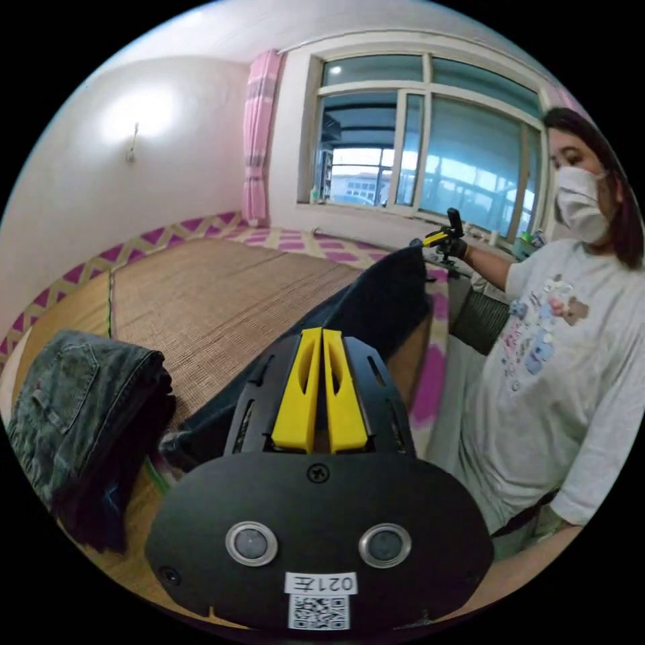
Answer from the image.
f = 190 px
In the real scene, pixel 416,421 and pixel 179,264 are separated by 51.7 in, point to point.
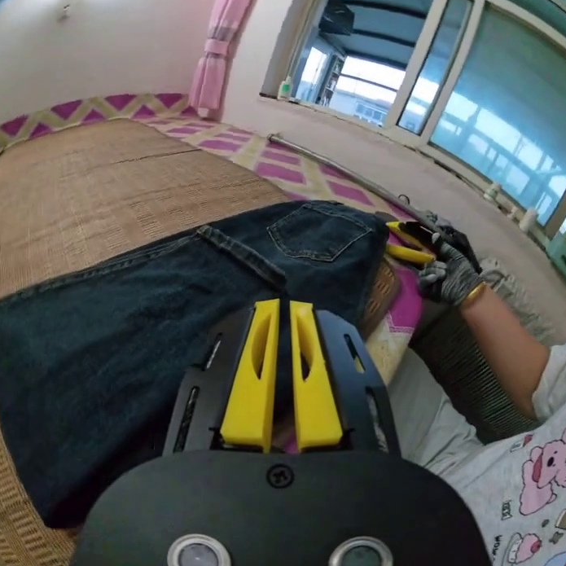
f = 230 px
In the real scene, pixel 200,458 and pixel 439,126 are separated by 57.0 in, point to point.
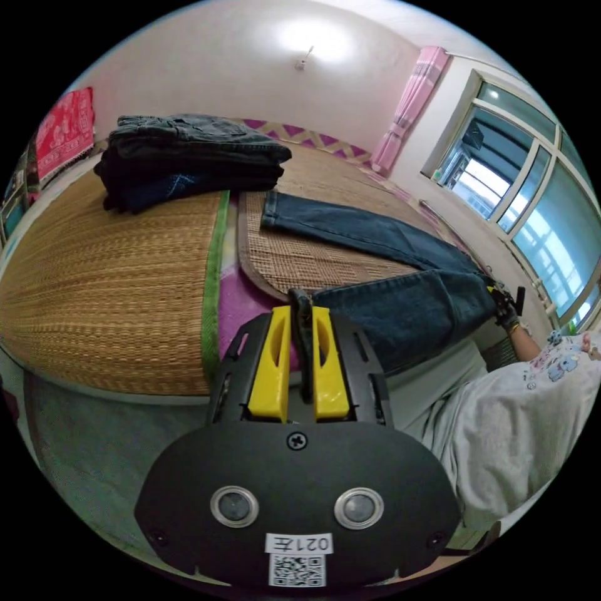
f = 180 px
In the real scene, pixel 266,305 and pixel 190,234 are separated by 6.0 in, point to point.
